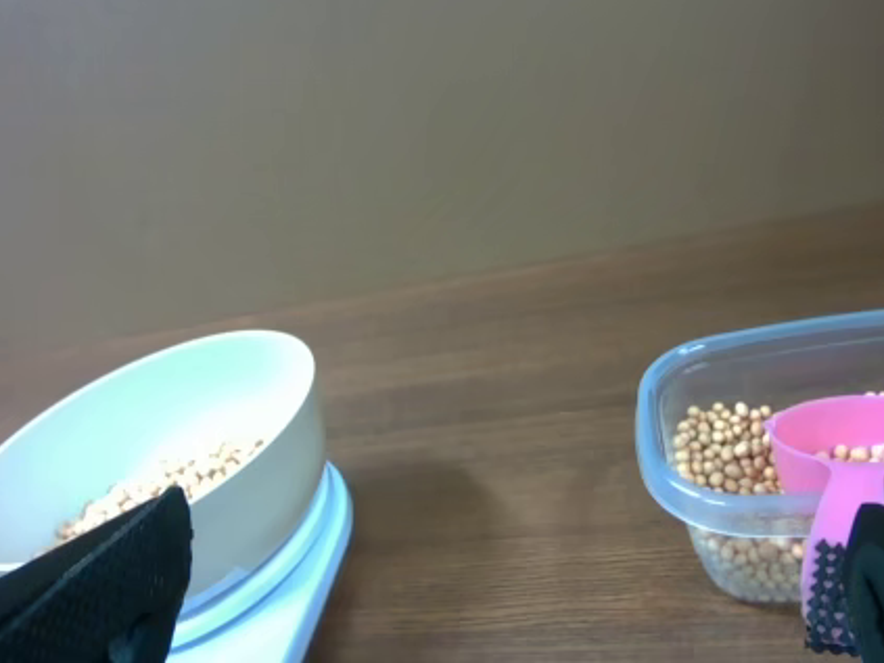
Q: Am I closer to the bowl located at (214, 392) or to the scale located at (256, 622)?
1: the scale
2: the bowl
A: 1
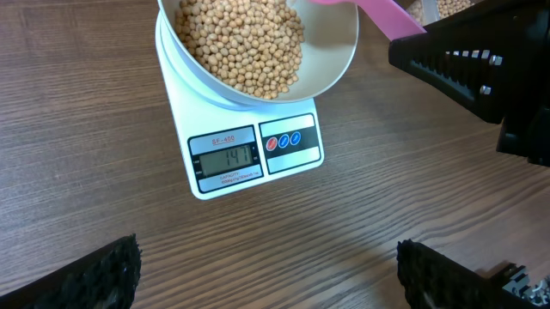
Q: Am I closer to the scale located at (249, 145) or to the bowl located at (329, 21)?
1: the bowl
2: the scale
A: 2
